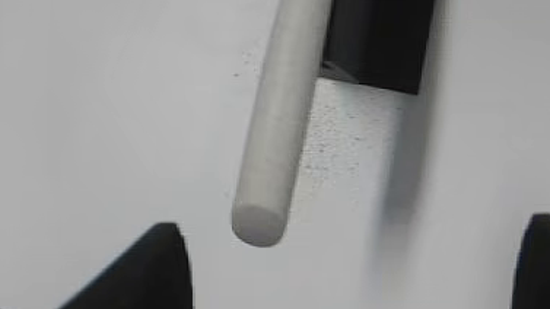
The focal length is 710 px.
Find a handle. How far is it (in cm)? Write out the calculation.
Position in the image: (295, 45)
Opposite edges: (267, 49), (320, 60)
Span in the image = √((320 - 267)² + (60 - 49)²) = 54 px
Real span ≈ 1.8 cm
Depth = focal length × real span / span in the image = 710 × 1.8 / 54 = 23.7 cm
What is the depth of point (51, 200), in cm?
39.6
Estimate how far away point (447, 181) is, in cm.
37.1
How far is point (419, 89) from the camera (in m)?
0.372
